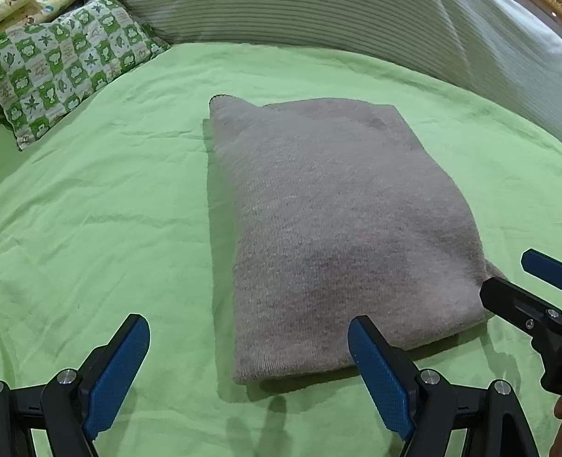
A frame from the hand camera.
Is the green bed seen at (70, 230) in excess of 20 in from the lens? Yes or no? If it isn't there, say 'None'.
No

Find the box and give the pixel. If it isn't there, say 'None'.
None

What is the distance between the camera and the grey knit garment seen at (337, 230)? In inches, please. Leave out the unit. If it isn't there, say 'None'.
7.3

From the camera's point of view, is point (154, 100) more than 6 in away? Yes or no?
Yes

